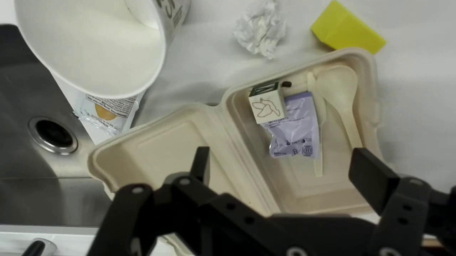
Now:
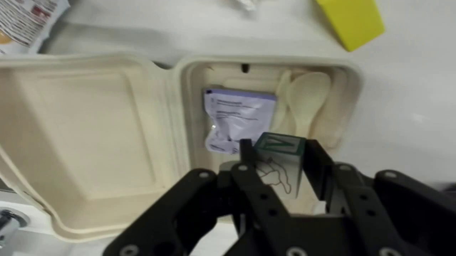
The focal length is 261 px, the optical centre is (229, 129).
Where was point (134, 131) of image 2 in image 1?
hidden
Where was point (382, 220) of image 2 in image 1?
on the gripper
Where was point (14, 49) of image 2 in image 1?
[119, 122]
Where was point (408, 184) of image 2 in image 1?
on the gripper
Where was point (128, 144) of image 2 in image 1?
hidden
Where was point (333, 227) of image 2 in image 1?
on the gripper
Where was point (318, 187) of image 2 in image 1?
on the gripper
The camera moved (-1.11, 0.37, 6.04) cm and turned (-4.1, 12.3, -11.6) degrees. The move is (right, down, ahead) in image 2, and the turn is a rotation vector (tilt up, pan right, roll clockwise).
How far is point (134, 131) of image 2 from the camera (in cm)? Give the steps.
Same point in image 1: hidden, so can't triangulate
Depth by eye ≈ 27.0 cm
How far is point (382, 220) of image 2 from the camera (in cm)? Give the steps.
Same point in image 1: it moves with the camera, so can't triangulate
Depth by eye ≈ 8.4 cm
